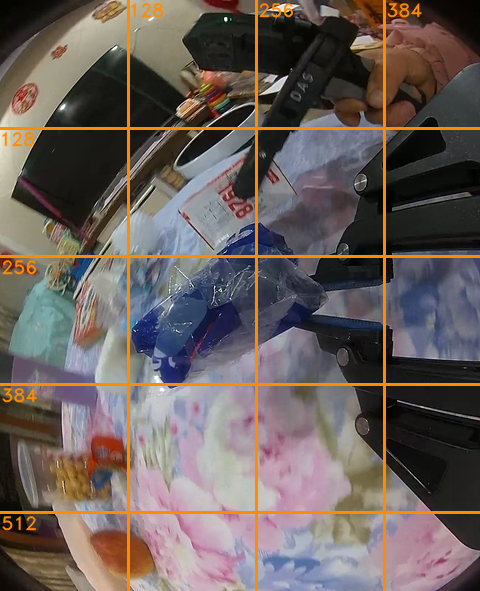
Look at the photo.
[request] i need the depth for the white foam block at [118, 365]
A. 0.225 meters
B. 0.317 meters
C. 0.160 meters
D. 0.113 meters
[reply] A. 0.225 meters
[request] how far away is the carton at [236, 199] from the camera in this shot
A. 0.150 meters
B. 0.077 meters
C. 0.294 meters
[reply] A. 0.150 meters
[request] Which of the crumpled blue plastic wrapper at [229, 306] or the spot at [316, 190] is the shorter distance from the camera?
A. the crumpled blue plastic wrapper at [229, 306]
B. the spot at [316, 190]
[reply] A. the crumpled blue plastic wrapper at [229, 306]
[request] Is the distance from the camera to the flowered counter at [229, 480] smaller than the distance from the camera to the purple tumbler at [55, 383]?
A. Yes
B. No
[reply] A. Yes
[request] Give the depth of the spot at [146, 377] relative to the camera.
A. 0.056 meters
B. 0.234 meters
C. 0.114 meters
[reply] B. 0.234 meters
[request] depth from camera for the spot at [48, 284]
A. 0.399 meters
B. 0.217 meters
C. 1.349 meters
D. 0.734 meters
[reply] C. 1.349 meters
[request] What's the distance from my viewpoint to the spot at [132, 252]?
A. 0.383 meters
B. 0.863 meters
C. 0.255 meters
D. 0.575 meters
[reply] C. 0.255 meters
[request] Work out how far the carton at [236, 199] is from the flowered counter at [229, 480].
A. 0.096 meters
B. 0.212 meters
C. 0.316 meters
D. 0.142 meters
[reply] B. 0.212 meters
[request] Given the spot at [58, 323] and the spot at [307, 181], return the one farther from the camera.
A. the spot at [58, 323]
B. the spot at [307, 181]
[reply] A. the spot at [58, 323]
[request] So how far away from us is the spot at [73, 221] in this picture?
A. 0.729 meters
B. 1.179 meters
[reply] B. 1.179 meters
